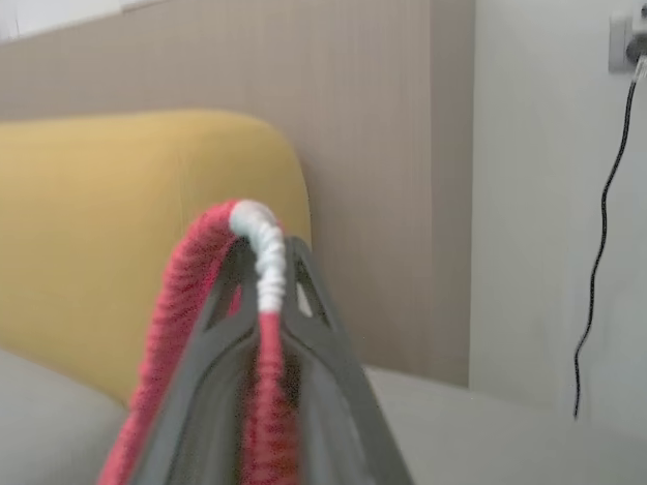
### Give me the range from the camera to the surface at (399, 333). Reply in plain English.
The depth at the surface at (399, 333) is 32.6 inches.

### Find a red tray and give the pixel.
This image doesn't seem to have a red tray in it.

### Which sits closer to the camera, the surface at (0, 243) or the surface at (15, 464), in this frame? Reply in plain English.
For the surface at (0, 243) versus the surface at (15, 464), closer to the camera is the surface at (15, 464).

